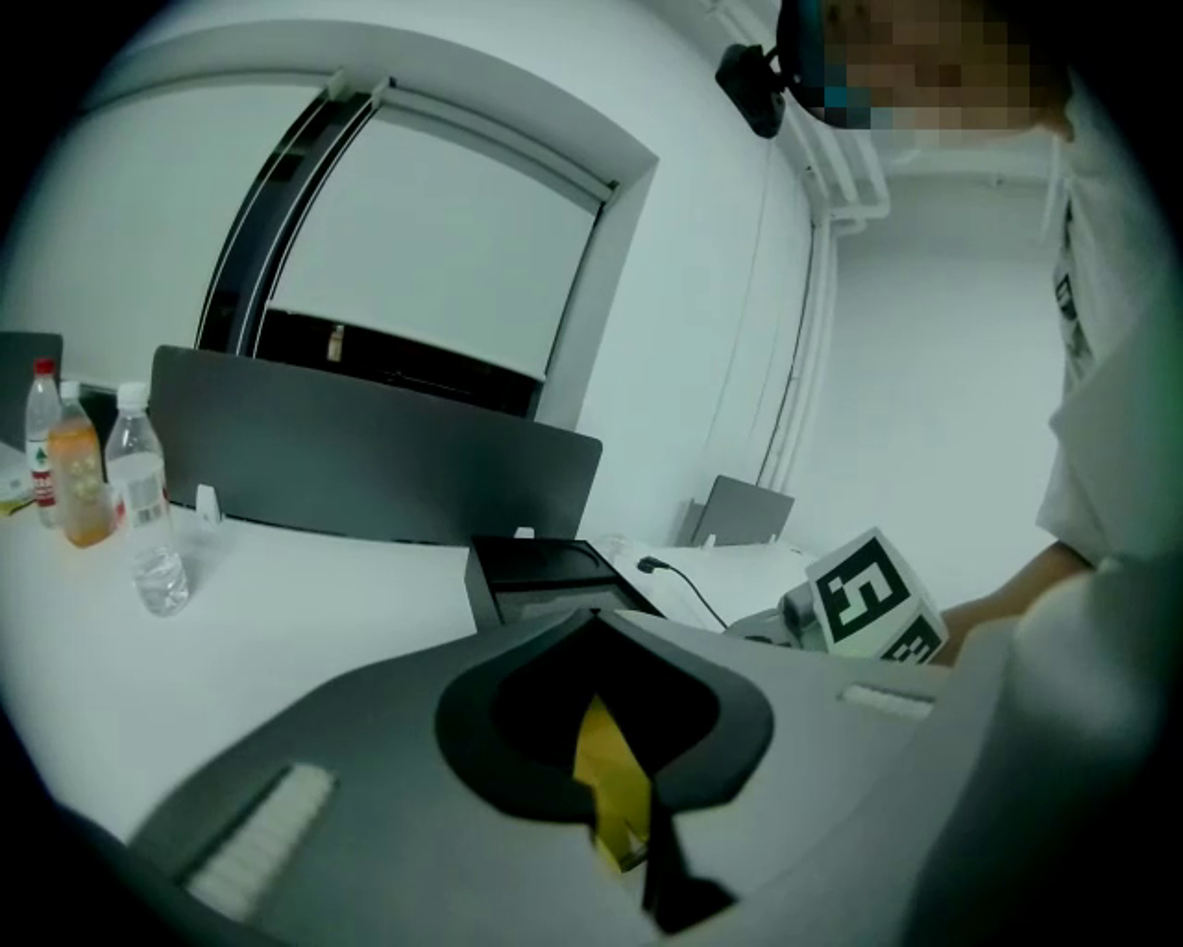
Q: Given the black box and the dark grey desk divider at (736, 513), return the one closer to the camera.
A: The black box sits closer.
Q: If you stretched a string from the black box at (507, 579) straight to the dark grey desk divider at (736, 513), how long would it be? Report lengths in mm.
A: Close to 848 mm.
